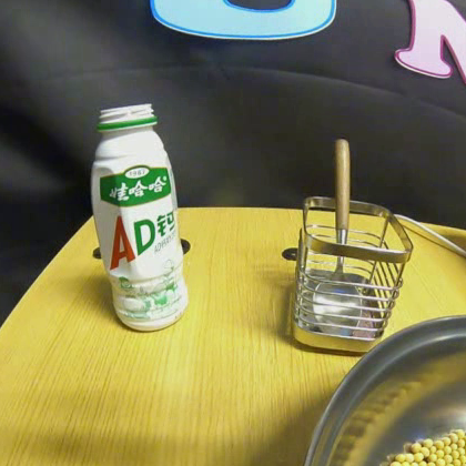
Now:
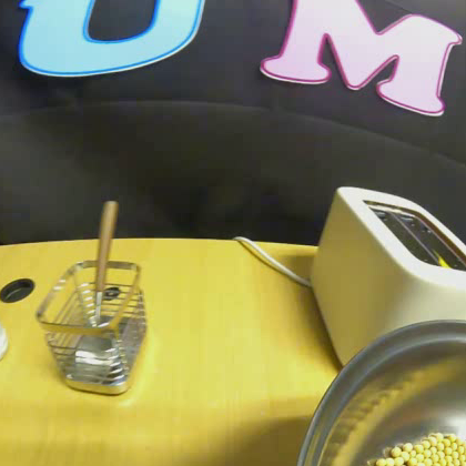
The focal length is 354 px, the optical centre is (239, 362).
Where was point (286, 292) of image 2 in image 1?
[460, 267]
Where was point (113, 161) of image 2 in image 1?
[249, 128]
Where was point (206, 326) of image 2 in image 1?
[413, 294]
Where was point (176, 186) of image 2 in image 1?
[316, 161]
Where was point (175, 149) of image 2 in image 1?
[317, 122]
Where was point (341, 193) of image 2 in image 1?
out of view
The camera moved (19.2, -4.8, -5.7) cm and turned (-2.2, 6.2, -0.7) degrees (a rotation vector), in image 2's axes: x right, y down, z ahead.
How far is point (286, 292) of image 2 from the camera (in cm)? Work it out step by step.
Same point in image 1: (460, 267)
Lens distortion: too large to triangulate
Estimated depth ≈ 48.4 cm
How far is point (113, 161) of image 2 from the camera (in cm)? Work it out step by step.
Same point in image 1: (249, 128)
Lens distortion: too large to triangulate
Estimated depth ≈ 48.7 cm
